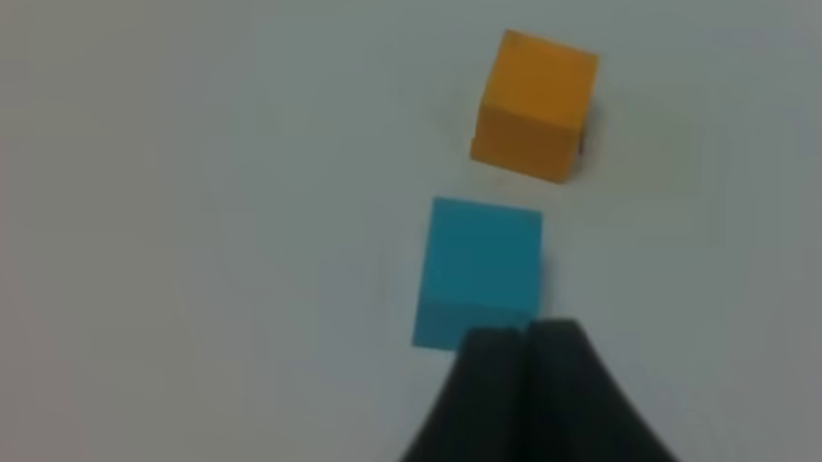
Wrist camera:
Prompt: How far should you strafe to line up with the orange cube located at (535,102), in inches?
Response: 1.1 right

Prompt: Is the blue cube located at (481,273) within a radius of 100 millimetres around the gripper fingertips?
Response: No.

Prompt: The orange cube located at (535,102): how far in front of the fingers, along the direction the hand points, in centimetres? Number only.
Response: 27.2

